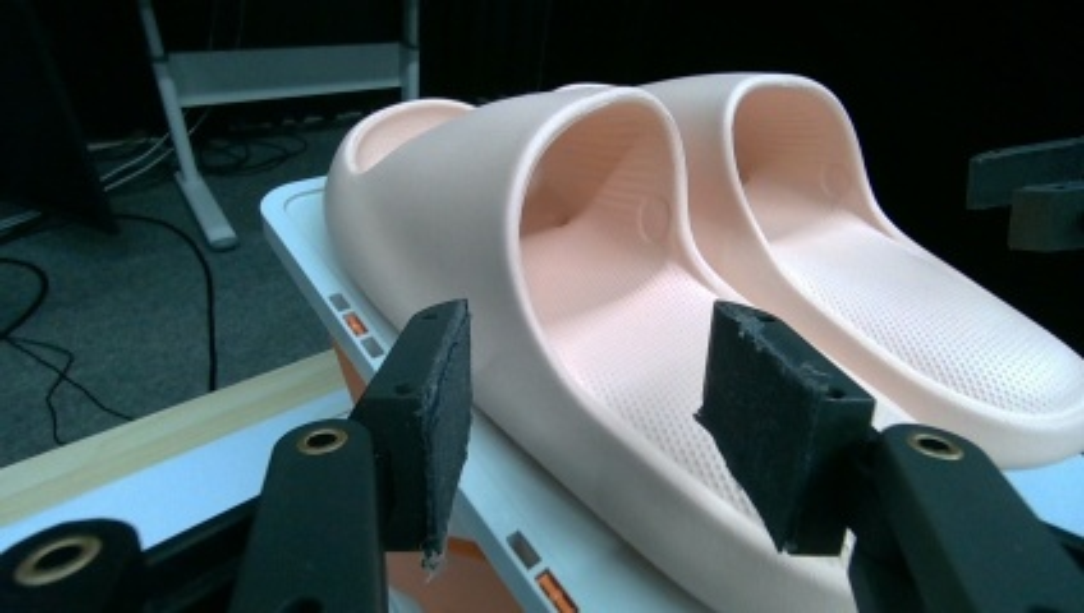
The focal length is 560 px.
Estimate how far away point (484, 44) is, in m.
2.147
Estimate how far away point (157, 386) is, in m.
1.158
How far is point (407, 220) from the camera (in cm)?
17.4
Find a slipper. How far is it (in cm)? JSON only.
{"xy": [798, 241], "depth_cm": 22.7}
